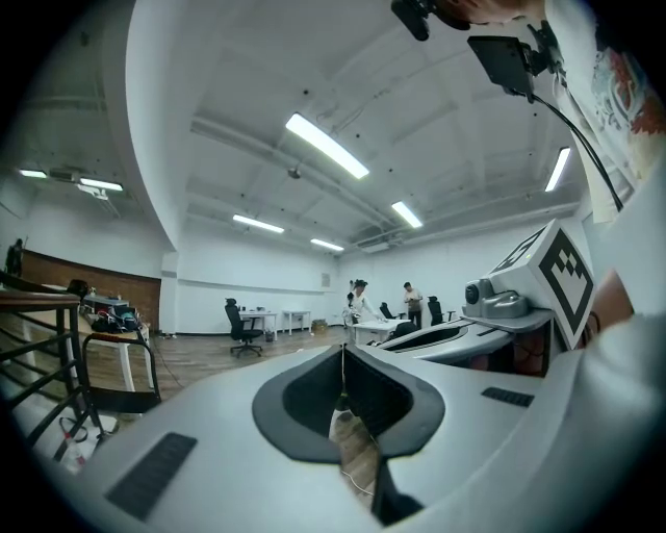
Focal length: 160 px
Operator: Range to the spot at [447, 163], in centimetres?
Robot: Estimated at 270.0 centimetres.
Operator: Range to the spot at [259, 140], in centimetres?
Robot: I'd say 213.3 centimetres.
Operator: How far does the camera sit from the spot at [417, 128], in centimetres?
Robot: 199.5 centimetres from the camera.
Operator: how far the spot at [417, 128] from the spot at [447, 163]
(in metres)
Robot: Looks like 1.276 metres.
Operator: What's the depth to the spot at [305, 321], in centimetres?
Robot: Estimated at 603.0 centimetres.
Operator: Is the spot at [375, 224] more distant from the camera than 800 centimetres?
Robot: no
